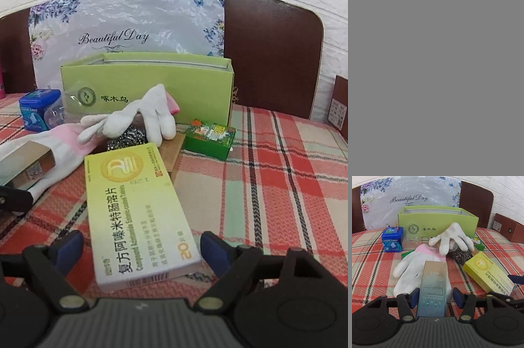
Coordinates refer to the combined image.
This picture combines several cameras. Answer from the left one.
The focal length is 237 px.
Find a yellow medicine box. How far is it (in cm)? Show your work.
Pixel: (137, 212)
Opposite edges: (88, 225), (181, 205)
Apparent size = sqrt((181 - 88)^2 + (225 - 205)^2) = 95 px
True size ≈ 5.9 cm
Depth = focal length * true size / apparent size = 237 * 5.9 / 95 = 14.7 cm
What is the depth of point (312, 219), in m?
0.184
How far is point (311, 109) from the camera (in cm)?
39.1
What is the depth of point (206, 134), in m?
0.288
